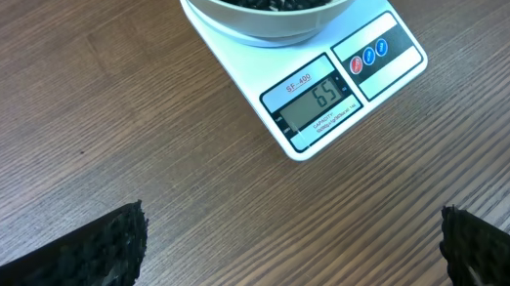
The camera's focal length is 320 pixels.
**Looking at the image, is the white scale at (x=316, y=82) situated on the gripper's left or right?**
Right

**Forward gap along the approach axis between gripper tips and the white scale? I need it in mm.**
170 mm

